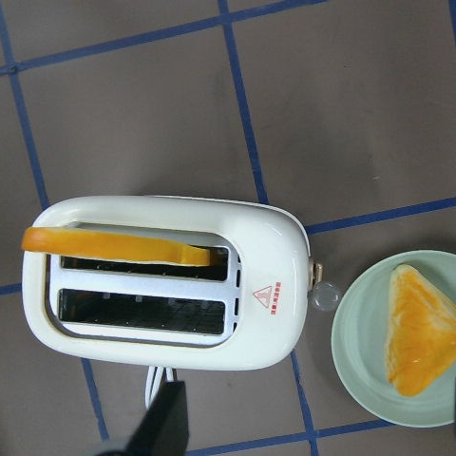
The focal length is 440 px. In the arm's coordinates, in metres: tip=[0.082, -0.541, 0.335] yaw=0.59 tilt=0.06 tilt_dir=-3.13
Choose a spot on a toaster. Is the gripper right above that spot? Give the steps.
Toaster: pixel (231, 313)
Spot straight below the gripper: (312, 289)
Offset right in the image ≈ -0.063 m
Offset up in the image ≈ -0.018 m
Image right, in the arm's axes = (cos(yaw), sin(yaw)) = (cos(0.59), sin(0.59)) = (0.831, 0.556)
Image up, in the arm's axes = (-sin(yaw), cos(yaw)) = (-0.556, 0.831)
Move = offset right × image right + offset up × image up = -0.063 × (0.831, 0.556) + (-0.018) × (-0.556, 0.831) = (-0.042, -0.050) m
New position = tip + move = (0.082, -0.541) + (-0.042, -0.050) = (0.040, -0.591) m
Length of the move = √((-0.042)² + (-0.050)²) = 0.065 m
Lined up (within 0.02 m)? 0.065 ≥ 0.02, so no
